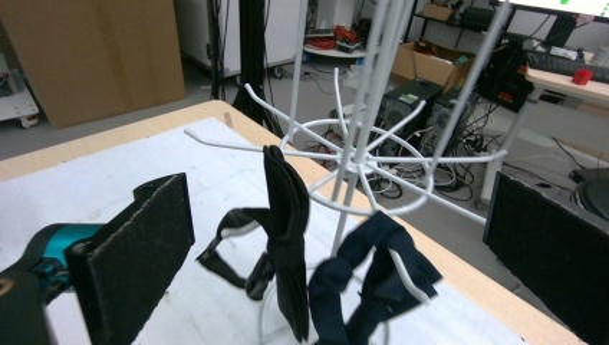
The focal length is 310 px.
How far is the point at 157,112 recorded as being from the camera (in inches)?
77.50

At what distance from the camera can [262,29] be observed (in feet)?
4.576

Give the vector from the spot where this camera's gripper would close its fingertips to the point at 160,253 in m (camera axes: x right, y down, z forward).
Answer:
(-0.043, 0.013, -0.038)

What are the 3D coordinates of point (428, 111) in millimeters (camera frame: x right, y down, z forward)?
(639, -312, 1603)

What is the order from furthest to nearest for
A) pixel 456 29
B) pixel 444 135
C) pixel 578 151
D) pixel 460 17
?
pixel 456 29, pixel 460 17, pixel 578 151, pixel 444 135

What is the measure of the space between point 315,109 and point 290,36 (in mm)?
708

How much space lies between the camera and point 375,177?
5.150 feet

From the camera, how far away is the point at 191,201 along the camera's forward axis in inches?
17.32

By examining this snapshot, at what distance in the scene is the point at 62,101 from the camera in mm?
1662

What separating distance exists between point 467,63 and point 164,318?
8.267 feet

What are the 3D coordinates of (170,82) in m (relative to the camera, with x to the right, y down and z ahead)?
(-0.864, -0.575, 2.002)

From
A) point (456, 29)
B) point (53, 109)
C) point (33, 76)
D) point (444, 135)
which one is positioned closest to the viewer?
point (444, 135)

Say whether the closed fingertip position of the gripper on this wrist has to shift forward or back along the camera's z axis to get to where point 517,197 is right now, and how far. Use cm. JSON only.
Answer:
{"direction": "back", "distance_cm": 3.3}

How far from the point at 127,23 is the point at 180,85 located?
0.472 m

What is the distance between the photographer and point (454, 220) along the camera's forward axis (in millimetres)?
1397

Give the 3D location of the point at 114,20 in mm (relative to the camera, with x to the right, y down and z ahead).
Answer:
(-999, -793, 1626)

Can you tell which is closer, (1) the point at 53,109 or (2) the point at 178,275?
(2) the point at 178,275

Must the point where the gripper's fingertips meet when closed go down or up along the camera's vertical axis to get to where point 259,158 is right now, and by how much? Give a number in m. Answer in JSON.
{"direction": "up", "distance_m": 0.029}

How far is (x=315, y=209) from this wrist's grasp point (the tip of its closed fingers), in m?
0.343

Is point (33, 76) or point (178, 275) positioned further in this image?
point (33, 76)

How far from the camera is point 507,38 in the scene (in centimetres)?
222.5

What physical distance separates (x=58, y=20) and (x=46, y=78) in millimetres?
293

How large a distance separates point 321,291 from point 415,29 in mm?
3303

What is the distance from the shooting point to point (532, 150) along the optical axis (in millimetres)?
1970

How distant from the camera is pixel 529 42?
135.6 cm

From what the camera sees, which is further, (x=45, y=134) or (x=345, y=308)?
(x=45, y=134)

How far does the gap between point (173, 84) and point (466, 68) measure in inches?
81.02
